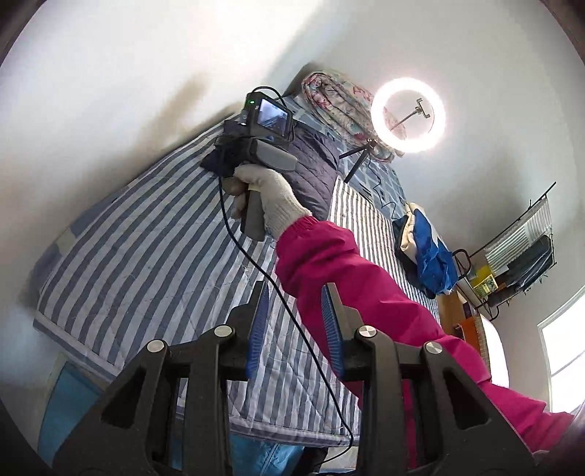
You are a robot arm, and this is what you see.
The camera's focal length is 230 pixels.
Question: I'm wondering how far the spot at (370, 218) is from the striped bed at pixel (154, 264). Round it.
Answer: 65 cm

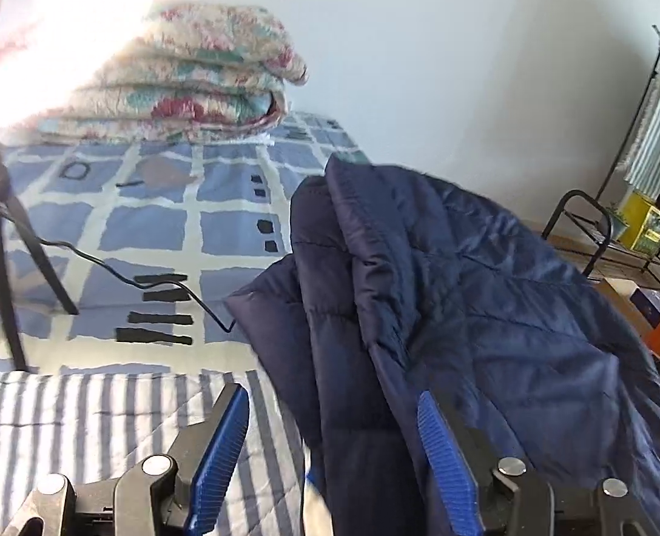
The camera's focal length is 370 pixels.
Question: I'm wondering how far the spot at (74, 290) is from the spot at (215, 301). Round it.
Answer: 15 cm

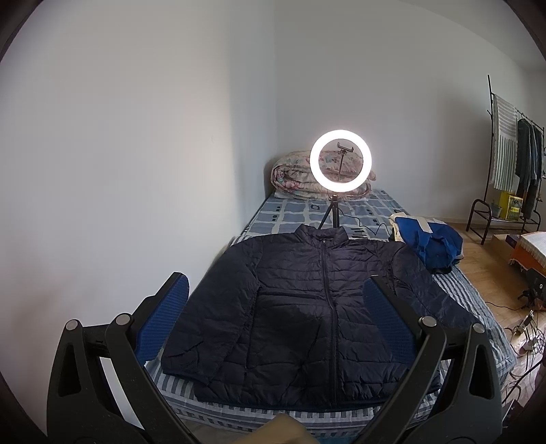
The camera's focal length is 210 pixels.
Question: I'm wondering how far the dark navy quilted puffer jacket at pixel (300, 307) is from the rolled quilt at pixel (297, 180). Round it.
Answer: 101 cm

